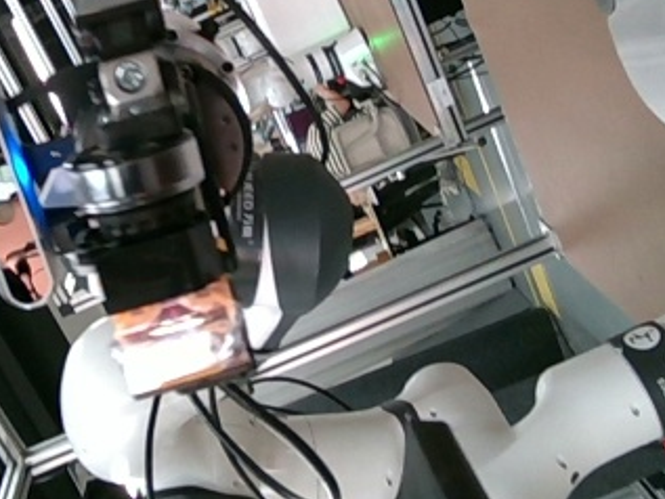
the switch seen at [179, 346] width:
34 millimeters
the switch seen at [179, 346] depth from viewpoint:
216 millimeters
